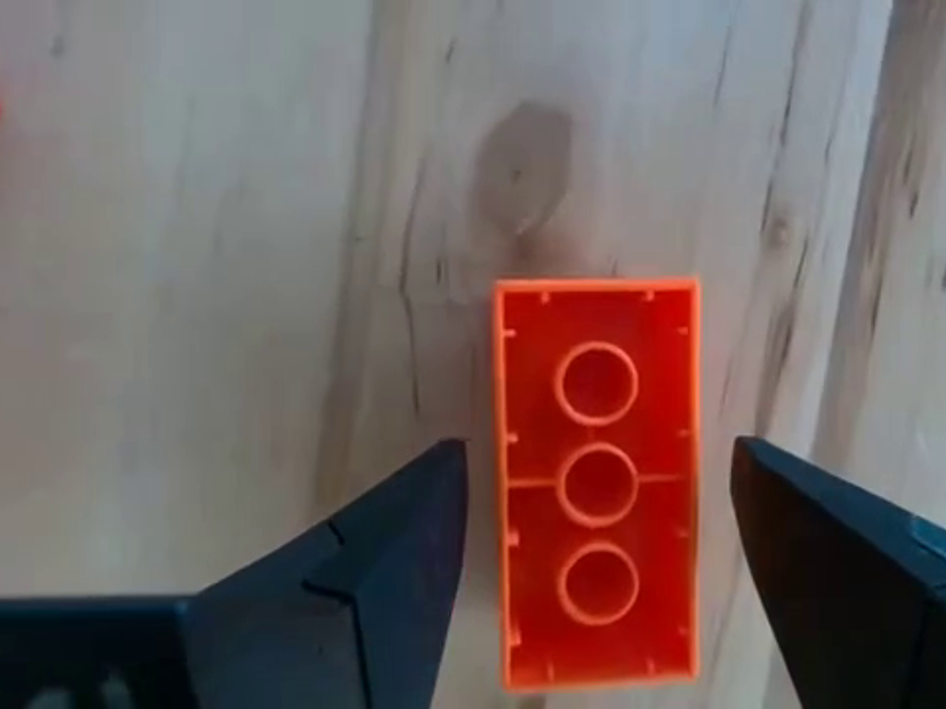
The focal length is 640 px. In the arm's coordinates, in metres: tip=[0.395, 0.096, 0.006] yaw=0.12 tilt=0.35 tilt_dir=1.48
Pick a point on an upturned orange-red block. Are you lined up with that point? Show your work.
Upturned orange-red block: pixel (598, 479)
Going straight down, the gripper lands at: (607, 464)
Gap right in the image ~ -0.002 m
Gap up in the image ~ -0.001 m
Image right, in the arm's axes = (cos(yaw), sin(yaw)) = (cos(0.12), sin(0.12)) = (0.993, 0.120)
Image up, in the arm's axes = (-sin(yaw), cos(yaw)) = (-0.120, 0.993)
Move = gap right * image right + gap up * image up = -0.002 * (0.993, 0.120) + (-0.001) * (-0.120, 0.993) = (-0.002, -0.001) m
New position = tip + move = (0.395, 0.096) + (-0.002, -0.001) = (0.393, 0.095) m
Length of the move = sqrt((-0.002)**2 + (-0.001)**2) = 0.002 m
Lined up (within 0.02 m)? 0.002 < 0.02, so yes
